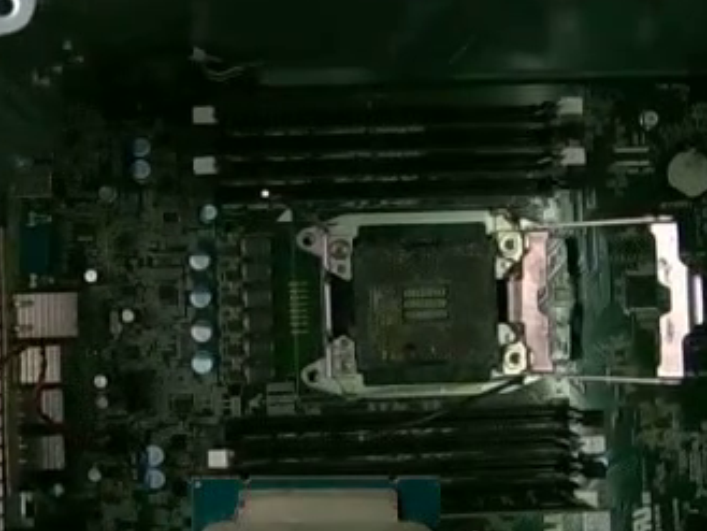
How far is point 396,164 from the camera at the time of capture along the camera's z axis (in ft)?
1.171

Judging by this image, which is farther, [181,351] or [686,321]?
[181,351]

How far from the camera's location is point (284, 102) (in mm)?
352

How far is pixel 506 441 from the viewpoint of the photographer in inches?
14.05

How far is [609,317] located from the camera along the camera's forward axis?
0.368 meters

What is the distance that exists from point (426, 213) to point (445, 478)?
108mm

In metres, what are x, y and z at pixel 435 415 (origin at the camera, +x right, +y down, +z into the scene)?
(0.033, 0.062, 0.355)

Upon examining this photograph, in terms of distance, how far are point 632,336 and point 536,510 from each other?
83mm

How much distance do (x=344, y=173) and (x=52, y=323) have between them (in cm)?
13.2

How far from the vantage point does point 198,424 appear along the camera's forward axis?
0.345 m

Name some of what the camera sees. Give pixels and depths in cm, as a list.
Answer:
- load plate (617,299): 36.9 cm

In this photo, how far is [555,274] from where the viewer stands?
365mm

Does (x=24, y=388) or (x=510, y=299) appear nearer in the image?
(x=24, y=388)

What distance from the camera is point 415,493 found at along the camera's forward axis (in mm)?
164

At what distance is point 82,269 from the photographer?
341 mm

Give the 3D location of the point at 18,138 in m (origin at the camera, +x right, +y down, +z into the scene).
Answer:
(-0.105, -0.040, 0.257)

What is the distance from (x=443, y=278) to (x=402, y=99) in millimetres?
76

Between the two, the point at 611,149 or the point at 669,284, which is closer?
the point at 669,284
